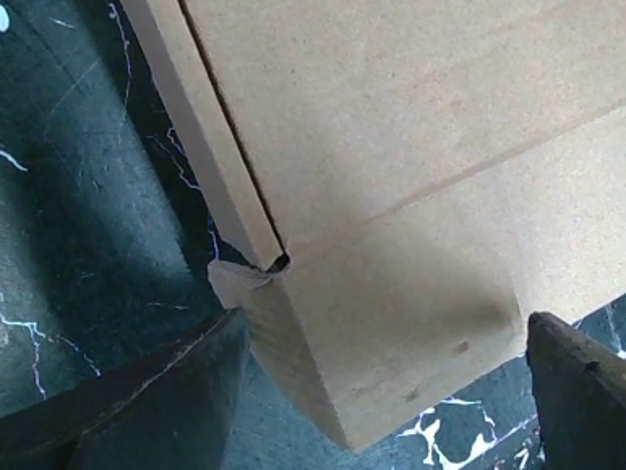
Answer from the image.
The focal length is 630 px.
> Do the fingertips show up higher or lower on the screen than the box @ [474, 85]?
Lower.
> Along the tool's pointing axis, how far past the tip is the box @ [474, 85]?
0.033 m.
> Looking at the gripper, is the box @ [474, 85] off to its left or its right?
Right.
